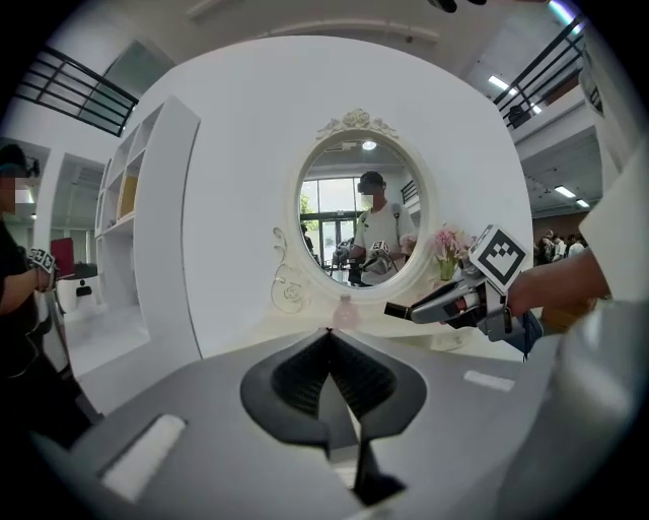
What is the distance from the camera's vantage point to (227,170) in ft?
1.694

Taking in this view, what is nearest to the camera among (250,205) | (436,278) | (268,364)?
(268,364)

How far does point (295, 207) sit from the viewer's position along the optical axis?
1.604 feet

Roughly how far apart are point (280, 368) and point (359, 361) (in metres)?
0.043

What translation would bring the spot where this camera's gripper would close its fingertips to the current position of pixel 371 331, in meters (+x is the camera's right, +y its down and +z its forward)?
(0.124, 0.157, 0.301)

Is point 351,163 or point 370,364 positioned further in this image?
point 351,163

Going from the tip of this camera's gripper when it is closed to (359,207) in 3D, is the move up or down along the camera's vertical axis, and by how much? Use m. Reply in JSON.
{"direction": "up", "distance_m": 0.235}

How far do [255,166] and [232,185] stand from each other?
0.118 meters

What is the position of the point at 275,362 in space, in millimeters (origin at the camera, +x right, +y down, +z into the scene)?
(-24, 49, 63)

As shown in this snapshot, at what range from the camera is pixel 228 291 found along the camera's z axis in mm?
547

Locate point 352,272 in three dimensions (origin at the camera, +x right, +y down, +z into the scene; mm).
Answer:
(90, 47, 523)

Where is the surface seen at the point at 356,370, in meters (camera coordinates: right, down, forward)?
(0.017, 0.064, 0.077)

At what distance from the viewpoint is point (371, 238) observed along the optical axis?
51.9cm

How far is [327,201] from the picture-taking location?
0.524 metres

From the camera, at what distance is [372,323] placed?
459 millimetres

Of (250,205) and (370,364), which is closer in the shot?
(370,364)

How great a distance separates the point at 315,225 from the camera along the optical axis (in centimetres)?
52.7

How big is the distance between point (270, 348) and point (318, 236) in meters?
0.471

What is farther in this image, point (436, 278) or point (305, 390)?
point (436, 278)

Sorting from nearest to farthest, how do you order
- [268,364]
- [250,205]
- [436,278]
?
[268,364]
[436,278]
[250,205]

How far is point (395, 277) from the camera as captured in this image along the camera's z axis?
0.491m

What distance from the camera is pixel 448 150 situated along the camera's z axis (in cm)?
42.6

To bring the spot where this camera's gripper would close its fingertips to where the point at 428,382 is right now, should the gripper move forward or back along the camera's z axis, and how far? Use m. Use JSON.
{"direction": "back", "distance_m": 0.065}

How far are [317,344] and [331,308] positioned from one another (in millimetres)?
416

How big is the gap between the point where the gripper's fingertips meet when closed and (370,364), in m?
0.045

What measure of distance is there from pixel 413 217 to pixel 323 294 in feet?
1.322

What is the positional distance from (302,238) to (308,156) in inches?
11.11
